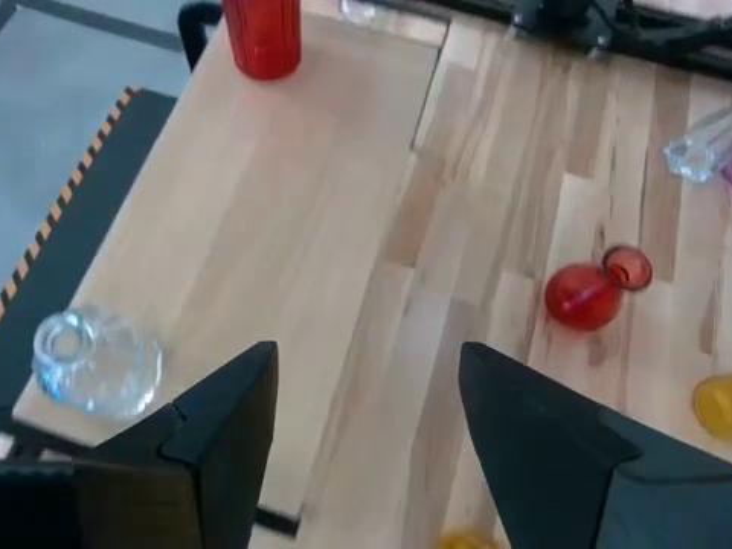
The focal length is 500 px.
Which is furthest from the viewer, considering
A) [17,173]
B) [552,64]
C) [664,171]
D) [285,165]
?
[17,173]

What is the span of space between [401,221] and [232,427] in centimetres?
48.8

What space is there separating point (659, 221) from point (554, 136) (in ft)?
0.50

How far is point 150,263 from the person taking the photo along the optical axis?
0.35 m

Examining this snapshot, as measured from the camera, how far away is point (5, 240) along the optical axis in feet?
4.43

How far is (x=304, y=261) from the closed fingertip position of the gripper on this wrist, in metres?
0.26

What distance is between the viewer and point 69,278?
51.51 inches

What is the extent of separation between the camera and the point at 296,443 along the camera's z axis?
1.028ft

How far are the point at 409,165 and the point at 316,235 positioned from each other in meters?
0.24

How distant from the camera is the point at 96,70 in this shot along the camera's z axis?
1.60 m

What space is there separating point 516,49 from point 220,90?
0.42 m

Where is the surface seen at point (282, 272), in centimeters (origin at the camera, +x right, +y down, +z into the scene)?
(-6.1, -0.2, 35.6)

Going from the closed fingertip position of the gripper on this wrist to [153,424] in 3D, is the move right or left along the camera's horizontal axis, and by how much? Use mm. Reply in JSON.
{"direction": "left", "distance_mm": 32}

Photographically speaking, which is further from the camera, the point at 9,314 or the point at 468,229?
the point at 9,314

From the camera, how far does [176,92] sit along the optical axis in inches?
62.45

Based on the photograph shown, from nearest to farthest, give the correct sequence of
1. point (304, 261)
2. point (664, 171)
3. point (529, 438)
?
point (529, 438)
point (304, 261)
point (664, 171)

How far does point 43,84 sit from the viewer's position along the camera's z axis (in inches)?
61.45

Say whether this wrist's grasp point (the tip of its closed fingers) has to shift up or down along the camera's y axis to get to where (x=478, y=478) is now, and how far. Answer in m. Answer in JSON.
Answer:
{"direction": "down", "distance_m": 0.166}

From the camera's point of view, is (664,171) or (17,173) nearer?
(664,171)

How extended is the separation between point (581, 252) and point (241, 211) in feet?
1.23

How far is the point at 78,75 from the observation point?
1.58 metres

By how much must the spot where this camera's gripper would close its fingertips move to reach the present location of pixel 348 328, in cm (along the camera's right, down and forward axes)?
(-1.5, 1.8, 23.5)

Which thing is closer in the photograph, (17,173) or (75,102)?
(17,173)

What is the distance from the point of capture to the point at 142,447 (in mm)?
59

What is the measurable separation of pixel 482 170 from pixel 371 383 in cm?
28.0

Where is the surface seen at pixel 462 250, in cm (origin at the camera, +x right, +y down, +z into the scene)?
(10.3, -2.5, 54.0)

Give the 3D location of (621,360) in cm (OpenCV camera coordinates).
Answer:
(25.4, 8.6, 50.9)
